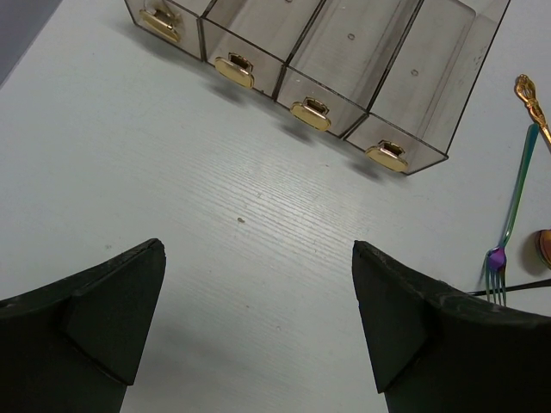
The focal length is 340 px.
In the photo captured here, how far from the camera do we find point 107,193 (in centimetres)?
30.7

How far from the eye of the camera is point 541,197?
36.5 cm

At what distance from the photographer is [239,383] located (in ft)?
0.979

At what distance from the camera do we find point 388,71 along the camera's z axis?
348 mm

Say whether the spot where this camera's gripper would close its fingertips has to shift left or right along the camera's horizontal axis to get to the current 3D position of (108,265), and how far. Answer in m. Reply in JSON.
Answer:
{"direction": "left", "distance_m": 0.047}

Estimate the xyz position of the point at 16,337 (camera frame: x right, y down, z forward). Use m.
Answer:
(-0.049, 0.025, 0.065)

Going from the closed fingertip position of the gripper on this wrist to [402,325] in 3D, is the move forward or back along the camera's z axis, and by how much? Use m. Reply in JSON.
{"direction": "back", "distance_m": 0.057}

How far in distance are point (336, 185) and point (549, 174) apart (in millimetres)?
248

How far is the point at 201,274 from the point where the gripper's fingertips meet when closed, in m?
0.173

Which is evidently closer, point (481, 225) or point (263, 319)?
point (263, 319)

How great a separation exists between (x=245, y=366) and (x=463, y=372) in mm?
268

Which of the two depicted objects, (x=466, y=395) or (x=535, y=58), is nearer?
(x=466, y=395)

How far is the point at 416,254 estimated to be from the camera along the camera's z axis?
1.106 ft

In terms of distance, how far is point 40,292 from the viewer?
89 millimetres

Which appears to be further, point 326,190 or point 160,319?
point 326,190

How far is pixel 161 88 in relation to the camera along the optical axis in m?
0.328

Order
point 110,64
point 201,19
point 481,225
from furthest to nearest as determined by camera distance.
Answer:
point 481,225 → point 110,64 → point 201,19

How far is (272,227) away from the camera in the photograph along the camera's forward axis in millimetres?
322

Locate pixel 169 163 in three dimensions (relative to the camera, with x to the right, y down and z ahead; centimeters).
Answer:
(-9.4, -4.4, 31.8)

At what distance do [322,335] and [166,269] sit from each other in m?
0.155

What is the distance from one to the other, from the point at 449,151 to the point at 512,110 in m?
0.097

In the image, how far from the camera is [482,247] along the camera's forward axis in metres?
0.348

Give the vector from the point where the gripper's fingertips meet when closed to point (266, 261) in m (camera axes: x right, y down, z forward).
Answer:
(0.003, 0.032, 0.167)

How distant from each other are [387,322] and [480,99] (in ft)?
1.219

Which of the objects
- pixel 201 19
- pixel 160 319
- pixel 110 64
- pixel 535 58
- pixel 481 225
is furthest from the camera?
pixel 535 58

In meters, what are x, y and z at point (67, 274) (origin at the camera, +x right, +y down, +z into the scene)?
(-0.176, 0.056, 0.293)

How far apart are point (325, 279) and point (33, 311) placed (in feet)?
0.900
